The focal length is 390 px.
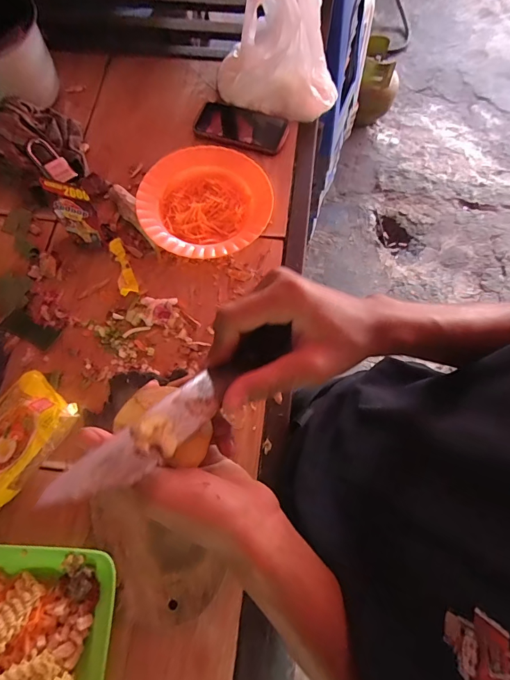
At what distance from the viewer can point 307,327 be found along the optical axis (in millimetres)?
247

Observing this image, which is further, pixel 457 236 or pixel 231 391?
pixel 457 236

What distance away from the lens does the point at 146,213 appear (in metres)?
0.626

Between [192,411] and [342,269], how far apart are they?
159.3 cm

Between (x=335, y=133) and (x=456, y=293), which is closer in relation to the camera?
(x=335, y=133)

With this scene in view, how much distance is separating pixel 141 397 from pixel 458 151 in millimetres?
2201

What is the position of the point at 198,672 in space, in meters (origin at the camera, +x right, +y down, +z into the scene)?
(-0.066, 0.385, 0.452)

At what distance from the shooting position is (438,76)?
210.4 centimetres

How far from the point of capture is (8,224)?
2.203 ft

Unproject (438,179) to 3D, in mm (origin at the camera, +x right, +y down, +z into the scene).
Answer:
(862, -758, 1833)

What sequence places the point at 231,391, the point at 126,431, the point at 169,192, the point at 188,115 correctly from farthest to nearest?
1. the point at 188,115
2. the point at 169,192
3. the point at 231,391
4. the point at 126,431

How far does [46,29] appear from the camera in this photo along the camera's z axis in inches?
29.98

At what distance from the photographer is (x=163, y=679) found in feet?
1.469

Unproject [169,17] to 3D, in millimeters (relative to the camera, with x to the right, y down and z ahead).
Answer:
(-160, -608, 734)

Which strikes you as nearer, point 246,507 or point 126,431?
point 126,431

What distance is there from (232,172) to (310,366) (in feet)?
1.742

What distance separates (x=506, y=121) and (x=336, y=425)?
2347 mm

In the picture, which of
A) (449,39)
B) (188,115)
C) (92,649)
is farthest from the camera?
(449,39)

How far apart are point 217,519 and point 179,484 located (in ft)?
0.097

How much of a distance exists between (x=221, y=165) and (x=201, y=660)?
0.712 m

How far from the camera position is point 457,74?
6.978 ft

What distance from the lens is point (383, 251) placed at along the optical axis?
1.707 meters

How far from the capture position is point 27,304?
62.0cm
